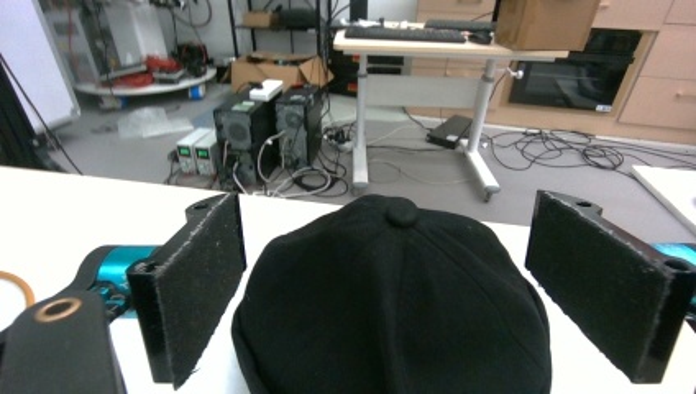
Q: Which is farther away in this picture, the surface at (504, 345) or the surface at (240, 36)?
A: The surface at (240, 36).
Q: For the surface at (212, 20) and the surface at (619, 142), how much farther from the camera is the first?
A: 0.80 meters.
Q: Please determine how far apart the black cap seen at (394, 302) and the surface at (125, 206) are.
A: 0.34 meters.
